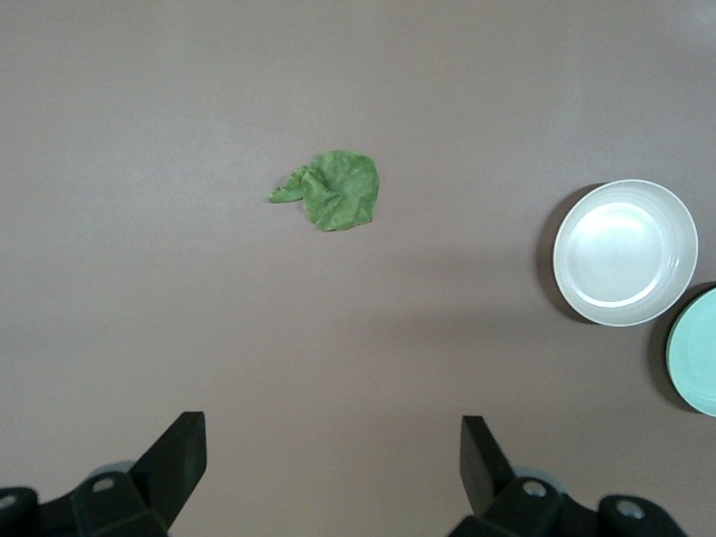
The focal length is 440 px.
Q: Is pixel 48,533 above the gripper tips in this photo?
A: no
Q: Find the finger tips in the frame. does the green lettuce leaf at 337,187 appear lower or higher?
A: higher
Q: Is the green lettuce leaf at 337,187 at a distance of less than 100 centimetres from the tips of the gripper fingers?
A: yes
